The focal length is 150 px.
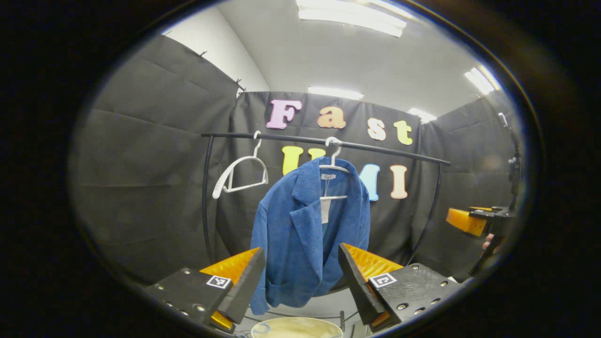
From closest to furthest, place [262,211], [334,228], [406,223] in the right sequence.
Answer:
[262,211]
[334,228]
[406,223]

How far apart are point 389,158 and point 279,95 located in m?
1.22

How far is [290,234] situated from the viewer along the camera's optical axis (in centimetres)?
35.4

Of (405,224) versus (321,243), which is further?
(405,224)

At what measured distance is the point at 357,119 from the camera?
123.3 centimetres

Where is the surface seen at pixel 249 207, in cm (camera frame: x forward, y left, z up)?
(114.6, 41.3, -33.3)

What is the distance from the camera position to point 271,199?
1.099ft

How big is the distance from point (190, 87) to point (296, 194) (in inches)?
47.41

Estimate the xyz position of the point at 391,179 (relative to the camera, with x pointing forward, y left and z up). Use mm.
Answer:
(1039, -735, -74)

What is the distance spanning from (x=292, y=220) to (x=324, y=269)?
1.199 feet

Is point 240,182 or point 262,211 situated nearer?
point 262,211

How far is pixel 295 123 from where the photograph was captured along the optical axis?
4.168 ft

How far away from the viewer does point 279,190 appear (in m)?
0.35

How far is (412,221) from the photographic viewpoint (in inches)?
37.53

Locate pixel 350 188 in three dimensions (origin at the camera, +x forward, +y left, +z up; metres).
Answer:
(0.481, -0.170, -0.067)

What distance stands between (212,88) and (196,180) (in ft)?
3.00

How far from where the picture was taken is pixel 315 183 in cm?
35.1

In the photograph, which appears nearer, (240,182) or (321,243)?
(321,243)

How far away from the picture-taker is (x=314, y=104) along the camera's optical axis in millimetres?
1266

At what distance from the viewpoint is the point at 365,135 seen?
1213 millimetres

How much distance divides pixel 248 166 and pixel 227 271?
1.19 m

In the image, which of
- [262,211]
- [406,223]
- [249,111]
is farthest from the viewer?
[249,111]

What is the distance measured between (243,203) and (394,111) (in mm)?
1732
